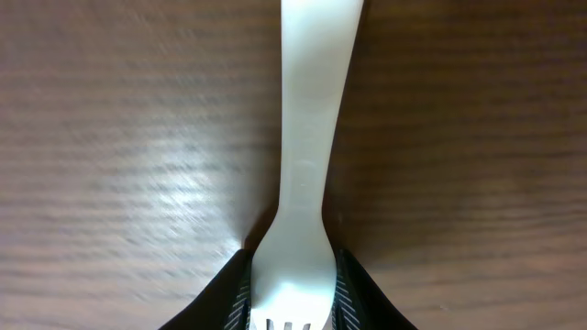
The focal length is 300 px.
- Looking at this photo, what's the depth of point 582,136?
- 7.8 cm.
- Which is nearest the camera out of point 182,188 and point 527,15?
- Point 527,15.
- Straight-line distance, the white plastic fork seen at 307,165 to point 87,218?
- 7.4 cm.
- From the camera, how far is point 87,218?
- 9.6 cm.
- Give me the range from the camera to the white plastic fork seen at 307,165.
- 8.2 cm.
- what is distance of point 437,157 to the camera
- 8.2 cm.
- 5 cm — is point 131,39 closer than that to the camera? Answer yes or no.
- No.
